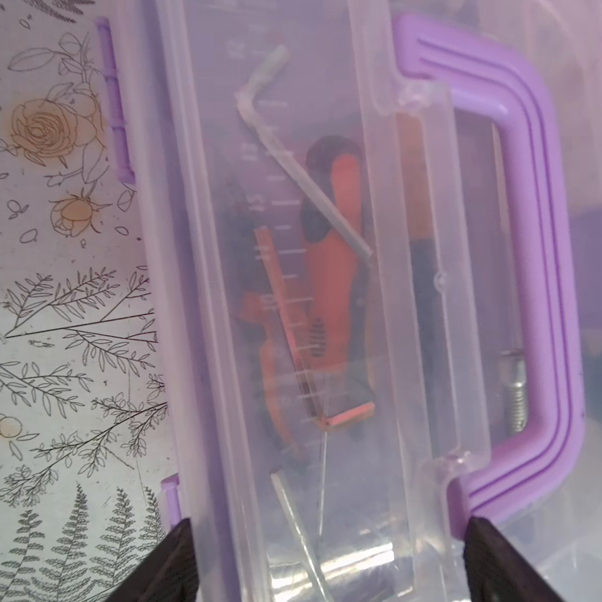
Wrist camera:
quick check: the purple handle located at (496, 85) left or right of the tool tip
I'm going with right.
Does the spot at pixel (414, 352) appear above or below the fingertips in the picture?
The spot at pixel (414, 352) appears above the fingertips in the picture.
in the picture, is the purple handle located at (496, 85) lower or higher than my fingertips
The purple handle located at (496, 85) is higher in the picture.
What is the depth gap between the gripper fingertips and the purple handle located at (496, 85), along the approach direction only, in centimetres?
5.5 centimetres along the approach axis.
